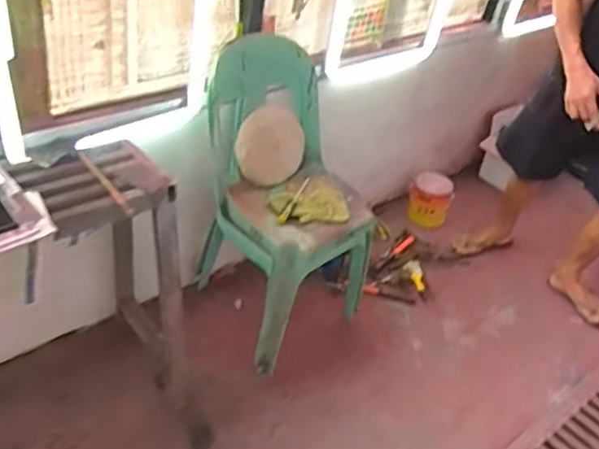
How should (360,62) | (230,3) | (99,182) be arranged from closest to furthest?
(99,182) < (230,3) < (360,62)

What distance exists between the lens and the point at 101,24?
5.080 ft

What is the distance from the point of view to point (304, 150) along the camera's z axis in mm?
1961

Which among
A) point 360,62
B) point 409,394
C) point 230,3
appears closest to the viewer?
point 230,3

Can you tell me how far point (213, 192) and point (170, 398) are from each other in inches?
24.20

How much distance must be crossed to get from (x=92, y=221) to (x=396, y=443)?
1028 mm

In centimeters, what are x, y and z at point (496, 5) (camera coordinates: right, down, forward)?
(79.7, -88.5, 254.9)

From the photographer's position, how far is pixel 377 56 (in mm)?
2207

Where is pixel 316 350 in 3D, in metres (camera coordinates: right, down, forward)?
(0.053, 0.394, 2.024)

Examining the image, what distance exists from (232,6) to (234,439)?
116.2 centimetres

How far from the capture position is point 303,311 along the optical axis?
2136 millimetres

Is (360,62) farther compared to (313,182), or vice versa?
(360,62)

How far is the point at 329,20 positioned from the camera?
6.404 ft

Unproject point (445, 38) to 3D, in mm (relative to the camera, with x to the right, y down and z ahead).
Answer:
(558, -710, 2418)

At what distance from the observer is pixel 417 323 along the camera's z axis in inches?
87.23

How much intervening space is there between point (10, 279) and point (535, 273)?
1.877 meters

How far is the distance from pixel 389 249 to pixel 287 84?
2.945 ft

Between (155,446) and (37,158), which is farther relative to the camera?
(155,446)

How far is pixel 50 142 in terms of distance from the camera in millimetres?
1593

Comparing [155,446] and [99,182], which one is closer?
[99,182]

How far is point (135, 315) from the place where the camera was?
6.620 ft

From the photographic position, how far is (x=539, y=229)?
248.2cm

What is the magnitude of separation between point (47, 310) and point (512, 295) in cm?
157.8
